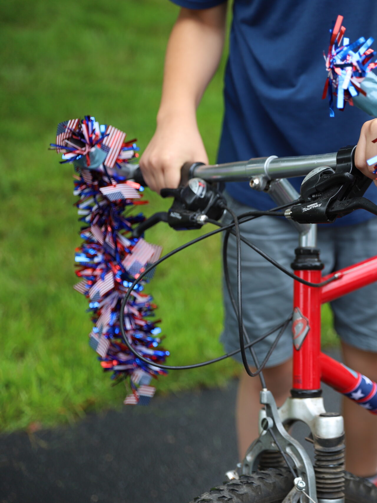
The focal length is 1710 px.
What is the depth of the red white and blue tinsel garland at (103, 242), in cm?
208.7
